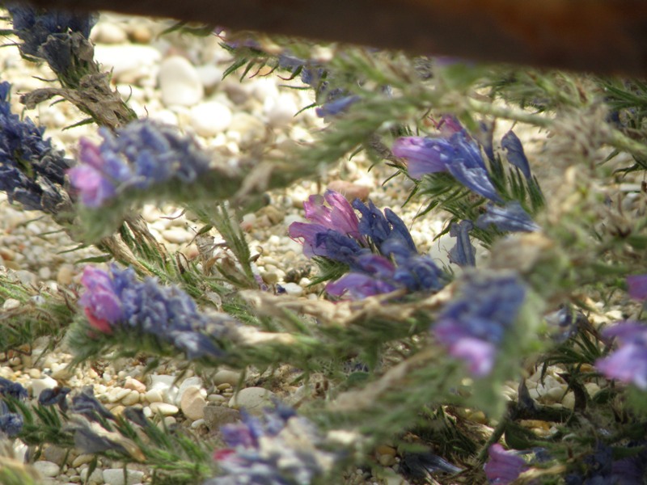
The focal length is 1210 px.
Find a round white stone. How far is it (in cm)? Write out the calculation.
Position in the image: (179, 82)
Opposite edges: (167, 57), (191, 105)
Span in the image = sqrt((191 - 167)^2 + (105 - 57)^2) = 54 px
True span: about 2.5 cm
Depth = focal length * true span / span in the image = 1210 * 2.5 / 54 = 56.0 cm
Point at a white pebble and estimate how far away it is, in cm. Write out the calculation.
Position in the image: (127, 61)
Opposite edges: (95, 58), (158, 61)
Span in the image = sqrt((158 - 95)^2 + (61 - 58)^2) = 63 px
True span: about 3.0 cm
Depth = focal length * true span / span in the image = 1210 * 3.0 / 63 = 57.6 cm
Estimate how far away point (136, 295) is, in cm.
32.0
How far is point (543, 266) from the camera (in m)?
0.295
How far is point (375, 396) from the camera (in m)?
0.302
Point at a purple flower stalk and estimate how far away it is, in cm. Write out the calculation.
Position in the image: (364, 246)
Opposite edges: (306, 215), (440, 288)
Span in the image = sqrt((440 - 306)^2 + (288 - 215)^2) = 153 px
True span: about 4.6 cm
Depth = focal length * true span / span in the image = 1210 * 4.6 / 153 = 36.4 cm
